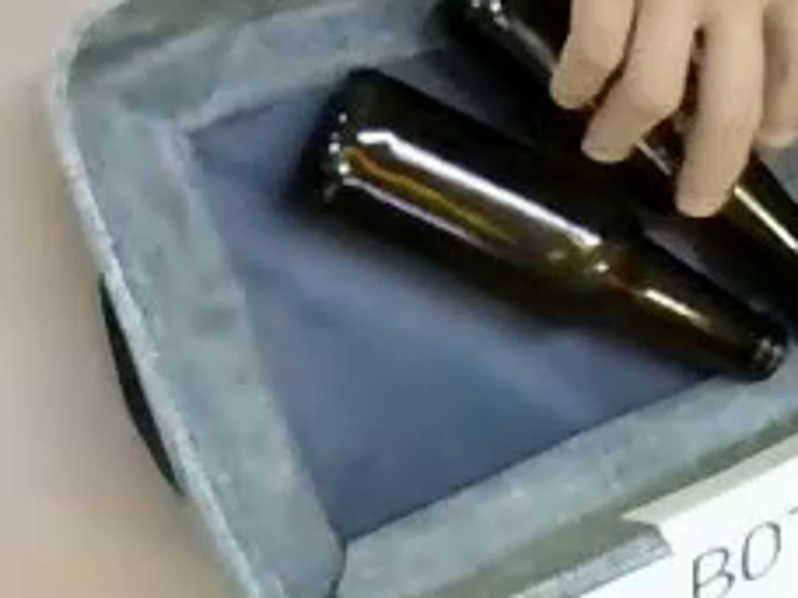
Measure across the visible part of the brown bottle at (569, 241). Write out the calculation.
Actual span ≈ 20.3 cm
Endpoints: (324, 127), (784, 342)
Span in pixels = √((784 − 324)² + (342 − 127)²) = 508 px
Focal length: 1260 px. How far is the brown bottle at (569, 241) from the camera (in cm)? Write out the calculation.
Depth = focal length × actual span ÷ span in pixels = 1260 × 20.3 ÷ 508 = 50.4 cm
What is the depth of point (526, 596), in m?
0.426
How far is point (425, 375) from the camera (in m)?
0.507
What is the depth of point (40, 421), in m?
0.443
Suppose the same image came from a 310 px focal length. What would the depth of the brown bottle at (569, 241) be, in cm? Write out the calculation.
Depth = focal length × actual span ÷ span in pixels = 310 × 20.3 ÷ 508 = 12.4 cm
